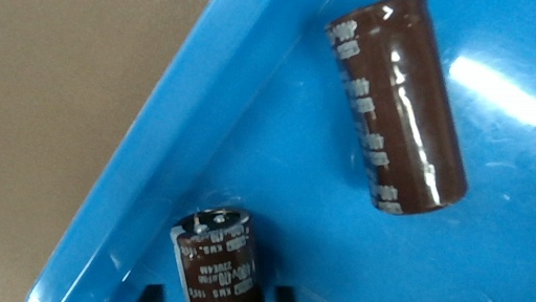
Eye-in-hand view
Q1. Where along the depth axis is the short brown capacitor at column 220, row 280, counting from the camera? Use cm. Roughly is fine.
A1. It's about 13 cm away.

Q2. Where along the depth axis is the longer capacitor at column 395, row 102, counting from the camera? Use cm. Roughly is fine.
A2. It's about 11 cm away.

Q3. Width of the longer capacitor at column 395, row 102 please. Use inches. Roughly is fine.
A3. About 1 in across.

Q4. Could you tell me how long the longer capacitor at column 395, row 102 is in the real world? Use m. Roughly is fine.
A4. Around 0.06 m, longest side.

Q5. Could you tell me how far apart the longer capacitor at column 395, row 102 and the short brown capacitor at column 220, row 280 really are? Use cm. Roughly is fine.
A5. Just about 8 cm.

